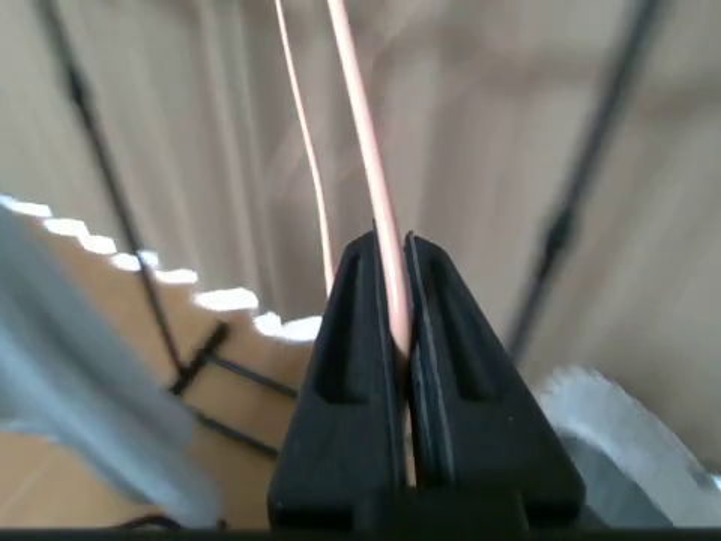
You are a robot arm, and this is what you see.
Judging from the image, how far is point (322,110) from point (287,340) in m?
Answer:
about 0.660 m
Say whether point (206,268) is located less than 0.6 m from the camera that shot this.
Answer:
nope
How much distance separates the camera from point (287,340) in m?
Answer:
about 1.299 m
Give me the range from the camera to point (105,239). [m]
Answer:
about 1.389 m
Let me know the depth of point (346,229). [m]
Answer:
about 1.018 m
